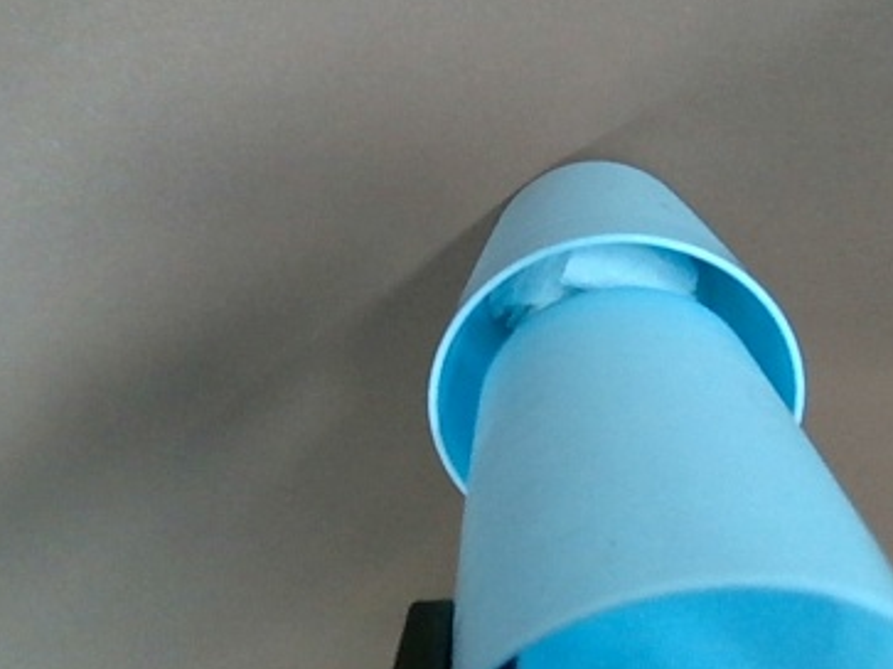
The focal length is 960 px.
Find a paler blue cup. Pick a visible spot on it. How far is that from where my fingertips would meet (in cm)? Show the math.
Where the fingertips would meet: pixel (464, 648), depth: about 16.4 cm
Paler blue cup: pixel (672, 569), depth: about 11.4 cm
Forward = object depth - fingertip depth = 11.4 - 16.4 = -5.0 cm
Right of the fingertips: about 2.8 cm
Down from the fingertips: about -2.8 cm
Straight-line distance = sqrt(forward^2 + right^2 + down^2) = sqrt((-5.0)^2 + 2.8^2 + (-2.8)^2) = 6.4 cm
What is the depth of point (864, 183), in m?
0.251
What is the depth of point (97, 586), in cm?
29.6
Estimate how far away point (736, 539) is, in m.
0.118
